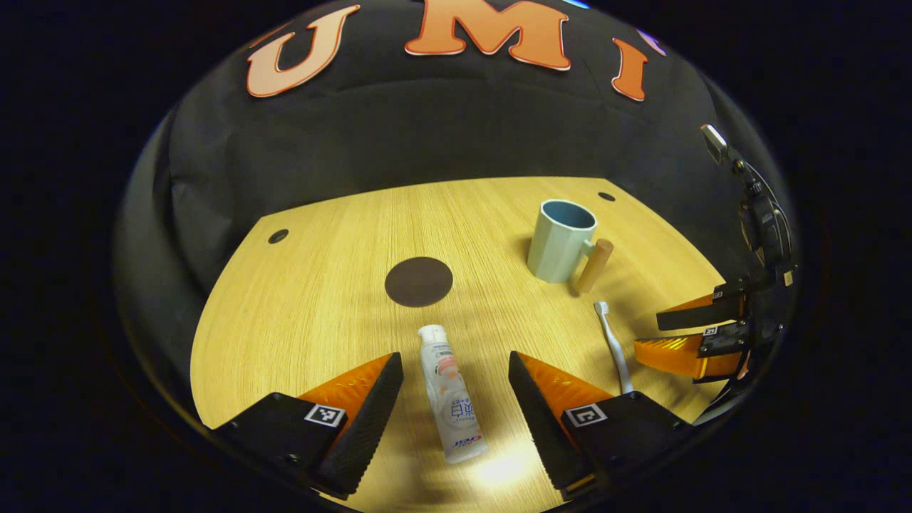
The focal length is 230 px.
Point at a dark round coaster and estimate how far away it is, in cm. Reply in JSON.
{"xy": [419, 281], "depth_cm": 28.4}
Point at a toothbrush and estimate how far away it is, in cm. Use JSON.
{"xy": [613, 342], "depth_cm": 19.8}
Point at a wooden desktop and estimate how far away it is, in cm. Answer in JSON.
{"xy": [328, 285], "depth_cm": 27.9}
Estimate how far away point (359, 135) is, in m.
0.415
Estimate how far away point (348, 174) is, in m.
0.489
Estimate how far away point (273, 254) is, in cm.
33.4
